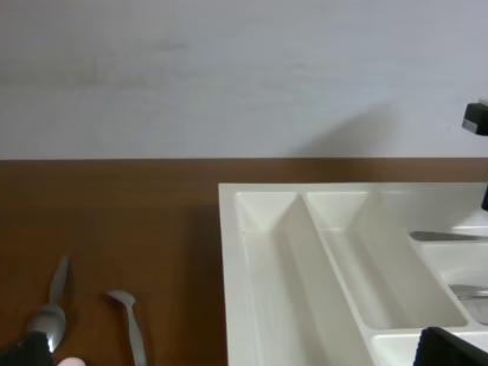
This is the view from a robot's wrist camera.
Operator: Tell me: does a rightward step of the gripper take it toward the spoon at (47, 321)?
Robot: nope
Operator: In a straight line, is the thin metal utensil at (123, 296) more than 10 cm from where the gripper's fingertips are?
Robot: yep
